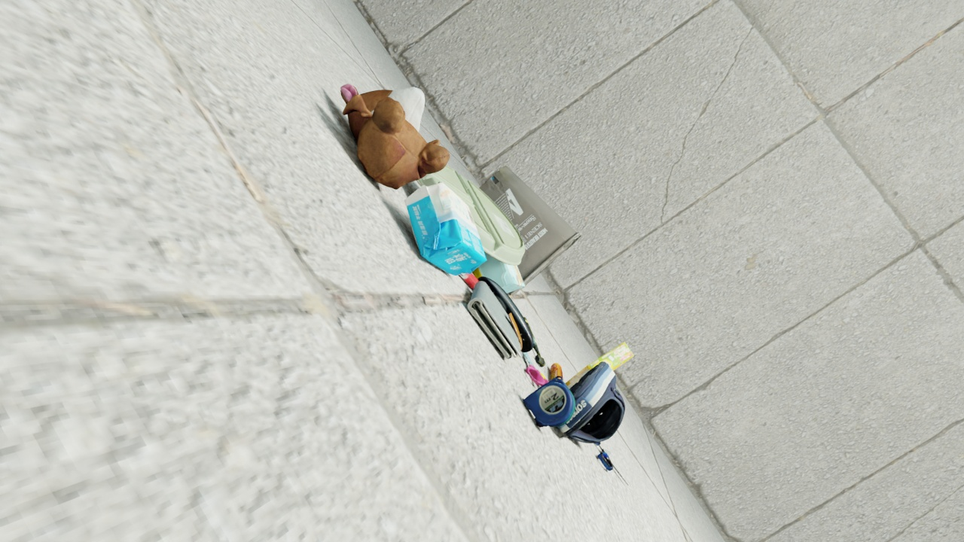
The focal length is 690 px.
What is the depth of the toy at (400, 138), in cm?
91.9
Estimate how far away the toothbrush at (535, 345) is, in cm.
126.6
